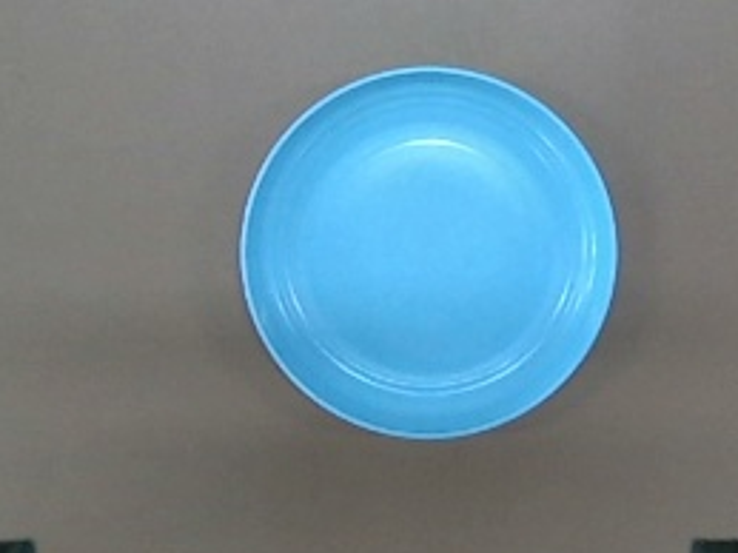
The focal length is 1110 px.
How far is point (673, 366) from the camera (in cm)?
61.2
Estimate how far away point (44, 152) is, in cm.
59.7
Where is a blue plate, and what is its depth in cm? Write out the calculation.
Location: (431, 232)
Edges: (243, 253), (616, 253)
Apparent size = 616 - 243 = 373 px
Actual size ≈ 19.6 cm
Depth = focal length * actual size / apparent size = 1110 * 19.6 / 373 = 58.3 cm
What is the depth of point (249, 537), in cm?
61.3
